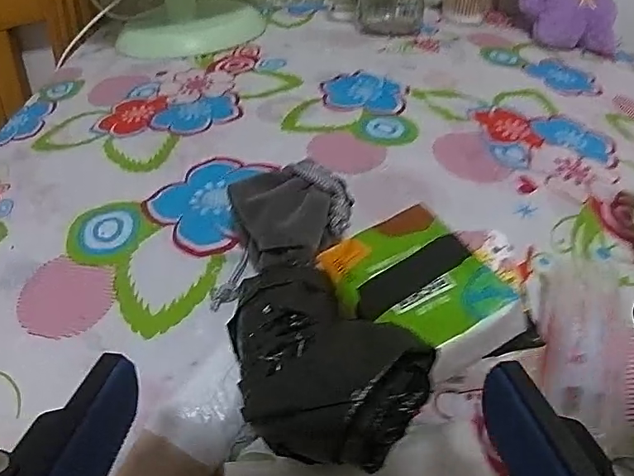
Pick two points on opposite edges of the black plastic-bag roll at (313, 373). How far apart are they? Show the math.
Real size ≈ 4.3 cm
Opposite edges: (267, 443), (349, 320)
Apparent size = √((349 - 267)² + (443 - 320)²) = 148 px
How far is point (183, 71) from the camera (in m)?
0.458
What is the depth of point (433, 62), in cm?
46.8
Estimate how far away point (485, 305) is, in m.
0.167
